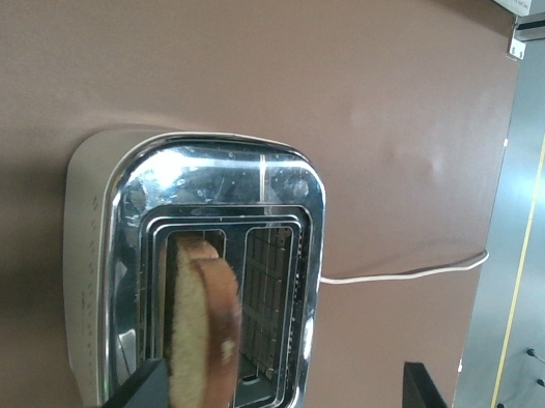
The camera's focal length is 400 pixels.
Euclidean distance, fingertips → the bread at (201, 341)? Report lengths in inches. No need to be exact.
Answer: 3 inches
